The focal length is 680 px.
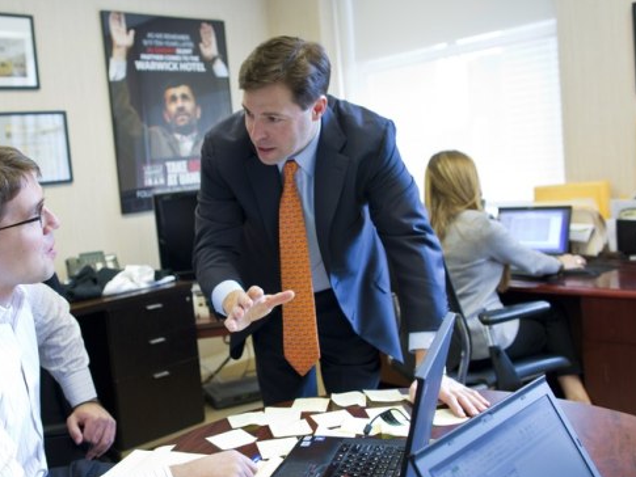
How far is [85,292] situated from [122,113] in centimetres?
132

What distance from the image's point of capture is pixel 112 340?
326 centimetres

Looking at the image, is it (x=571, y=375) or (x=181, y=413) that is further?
(x=181, y=413)

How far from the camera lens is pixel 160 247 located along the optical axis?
3922 mm

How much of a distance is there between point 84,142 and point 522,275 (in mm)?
2528

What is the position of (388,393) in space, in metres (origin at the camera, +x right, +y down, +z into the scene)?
(0.16, 0.35, 1.55)

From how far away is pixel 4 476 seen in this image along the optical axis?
93 centimetres

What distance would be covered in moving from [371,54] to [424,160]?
2.56 ft

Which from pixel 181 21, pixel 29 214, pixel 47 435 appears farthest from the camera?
pixel 181 21

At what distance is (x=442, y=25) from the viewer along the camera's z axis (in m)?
4.15

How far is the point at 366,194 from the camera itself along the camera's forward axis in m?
1.80

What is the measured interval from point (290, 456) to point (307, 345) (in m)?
0.57

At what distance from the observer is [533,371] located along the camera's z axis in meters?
2.58

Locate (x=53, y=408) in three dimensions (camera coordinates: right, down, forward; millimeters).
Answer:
(-669, 429, 1664)

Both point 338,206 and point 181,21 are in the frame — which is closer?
point 338,206

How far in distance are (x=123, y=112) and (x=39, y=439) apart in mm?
3105

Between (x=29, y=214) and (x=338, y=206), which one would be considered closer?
(x=29, y=214)

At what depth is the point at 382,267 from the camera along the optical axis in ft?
6.22

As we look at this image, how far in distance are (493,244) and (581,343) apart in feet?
1.90

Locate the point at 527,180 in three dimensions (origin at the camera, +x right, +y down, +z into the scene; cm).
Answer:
(118, -33, 397)

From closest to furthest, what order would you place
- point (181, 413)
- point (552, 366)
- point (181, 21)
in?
point (552, 366) → point (181, 413) → point (181, 21)

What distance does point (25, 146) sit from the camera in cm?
364

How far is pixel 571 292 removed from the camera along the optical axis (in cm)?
276
